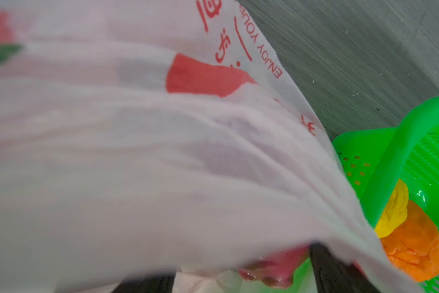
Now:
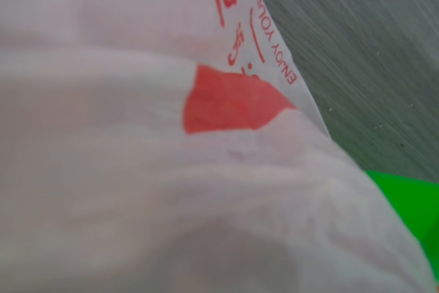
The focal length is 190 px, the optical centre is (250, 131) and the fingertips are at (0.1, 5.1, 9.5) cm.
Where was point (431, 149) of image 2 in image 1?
[403, 111]
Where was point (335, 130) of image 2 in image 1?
[318, 99]
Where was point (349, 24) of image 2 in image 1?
[320, 9]
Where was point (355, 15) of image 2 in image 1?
[324, 1]
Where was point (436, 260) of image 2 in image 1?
[387, 170]
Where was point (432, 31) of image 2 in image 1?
[390, 10]
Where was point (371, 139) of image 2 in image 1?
[350, 105]
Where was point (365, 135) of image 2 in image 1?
[345, 102]
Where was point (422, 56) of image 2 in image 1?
[384, 32]
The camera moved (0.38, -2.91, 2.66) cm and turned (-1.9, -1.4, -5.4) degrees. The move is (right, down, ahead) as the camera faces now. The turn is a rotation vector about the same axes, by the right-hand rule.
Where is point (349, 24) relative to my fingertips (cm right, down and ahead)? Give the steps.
In image 1: (320, 9)
Lens distortion: small, but non-square pixels can throw off triangulation
Depth ≈ 14.7 cm
Right of the camera ≈ 7.7 cm
Down from the camera ≈ -7.8 cm
From the fingertips = (right, down, depth) − fingertips = (7.7, -7.8, 14.7) − (0.1, 5.1, 9.5) = (7.6, -12.9, 5.2) cm
If I closed now, would that point be between the fingertips? no
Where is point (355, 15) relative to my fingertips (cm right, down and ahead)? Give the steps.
In image 1: (324, 1)
Lens distortion: small, but non-square pixels can throw off triangulation
Depth ≈ 14.7 cm
Right of the camera ≈ 8.2 cm
Down from the camera ≈ -8.4 cm
From the fingertips = (right, down, depth) − fingertips = (8.2, -8.4, 14.7) − (0.1, 5.1, 9.5) = (8.1, -13.5, 5.2) cm
If I closed now, would that point be between the fingertips? no
